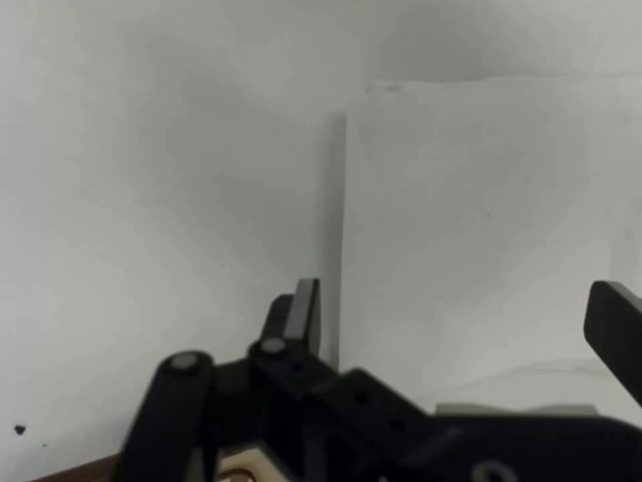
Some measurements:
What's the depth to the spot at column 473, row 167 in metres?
0.239
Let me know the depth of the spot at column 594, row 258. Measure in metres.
0.260
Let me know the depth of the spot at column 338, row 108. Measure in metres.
0.225
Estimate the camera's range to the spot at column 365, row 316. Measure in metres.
0.261
